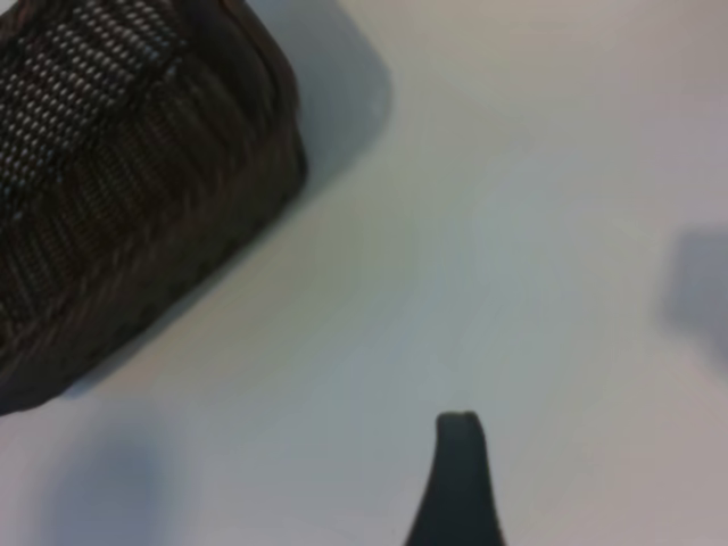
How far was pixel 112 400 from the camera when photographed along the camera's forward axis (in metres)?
0.424

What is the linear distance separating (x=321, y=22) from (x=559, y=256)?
0.270 m

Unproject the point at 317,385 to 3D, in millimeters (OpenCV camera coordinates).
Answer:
(-30, 76, 357)

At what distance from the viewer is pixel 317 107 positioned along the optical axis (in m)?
0.433

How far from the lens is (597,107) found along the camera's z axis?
1.130 feet

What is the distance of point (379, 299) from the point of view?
35.9 centimetres

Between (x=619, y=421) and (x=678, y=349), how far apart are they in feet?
0.146

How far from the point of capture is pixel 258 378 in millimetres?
376

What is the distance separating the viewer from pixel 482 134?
0.368 metres

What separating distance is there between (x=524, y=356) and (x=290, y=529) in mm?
163

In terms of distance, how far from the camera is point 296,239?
0.402 meters

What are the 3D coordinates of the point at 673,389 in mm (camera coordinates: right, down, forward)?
(144, 61, 277)

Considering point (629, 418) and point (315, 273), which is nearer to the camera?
point (629, 418)

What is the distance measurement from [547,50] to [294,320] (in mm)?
235

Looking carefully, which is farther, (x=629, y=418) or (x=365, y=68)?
(x=365, y=68)

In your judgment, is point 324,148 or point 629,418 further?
point 324,148

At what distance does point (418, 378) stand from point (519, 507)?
83mm

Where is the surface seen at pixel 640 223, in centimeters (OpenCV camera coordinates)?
(14.5, -2.0, 31.1)

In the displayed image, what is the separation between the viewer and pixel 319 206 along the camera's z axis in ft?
1.322

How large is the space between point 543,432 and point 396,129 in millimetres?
215

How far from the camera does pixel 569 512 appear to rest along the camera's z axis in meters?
0.276
